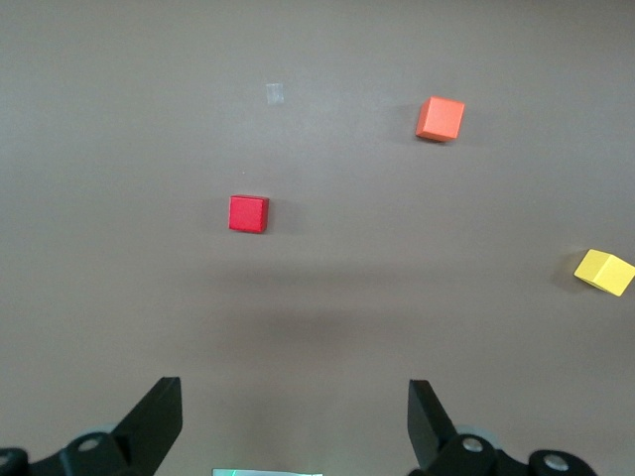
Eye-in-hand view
how wide the red block @ <248, 210> is? In cm, please. Reply in plain English.
Answer:
It's about 5.4 cm across.
Would the orange cube @ <442, 114> make it through a 3 cm-wide passage? Return a boolean.
Answer:
false
Looking at this photo, what's the depth of the yellow cube @ <602, 270>? In cm, please. Reply in plain English.
Answer:
Roughly 57.4 cm from the viewpoint.
